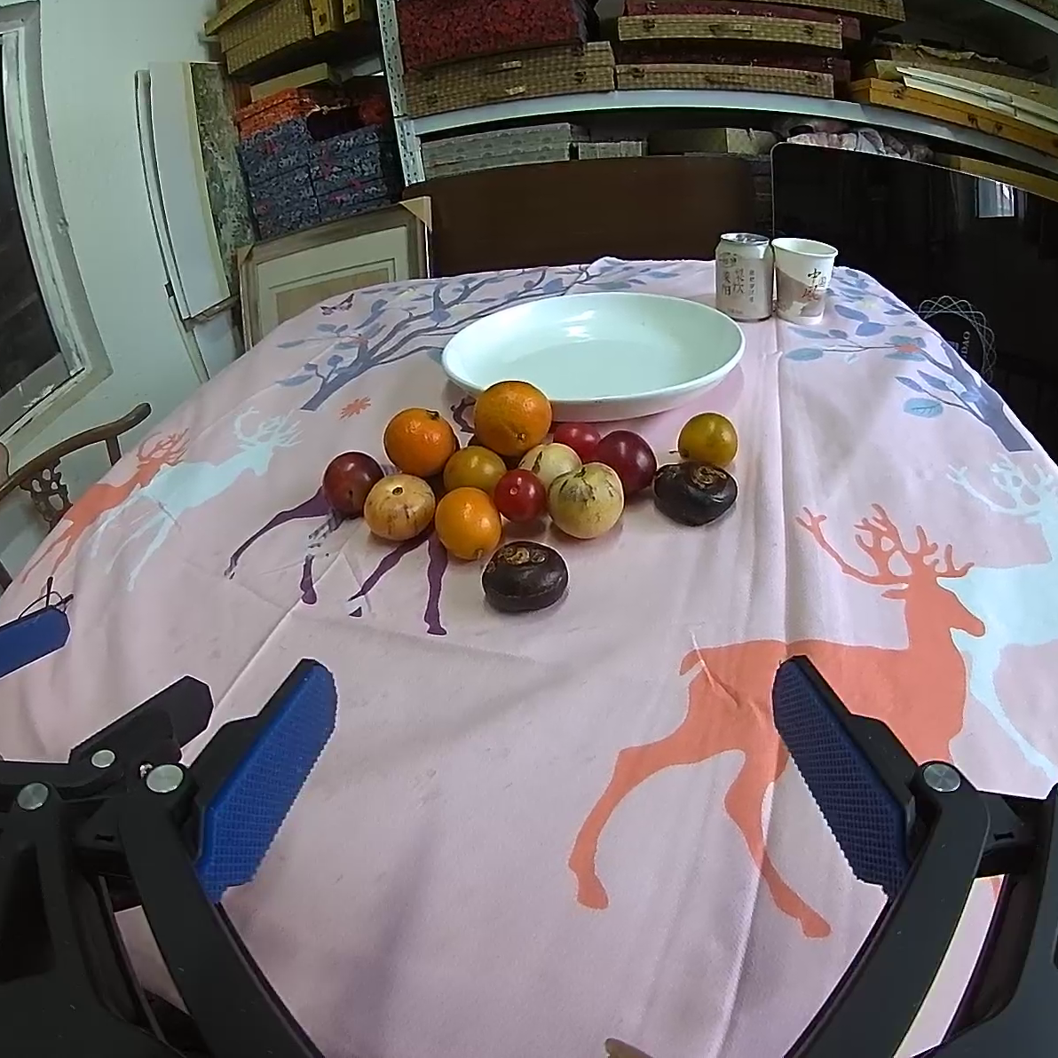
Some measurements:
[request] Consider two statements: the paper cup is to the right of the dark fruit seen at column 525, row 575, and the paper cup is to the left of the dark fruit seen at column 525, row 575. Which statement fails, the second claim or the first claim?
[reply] The second claim.
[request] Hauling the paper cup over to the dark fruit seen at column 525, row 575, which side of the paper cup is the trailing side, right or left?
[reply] Right.
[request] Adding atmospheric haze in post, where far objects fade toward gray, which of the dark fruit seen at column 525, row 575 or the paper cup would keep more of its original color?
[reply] The dark fruit.
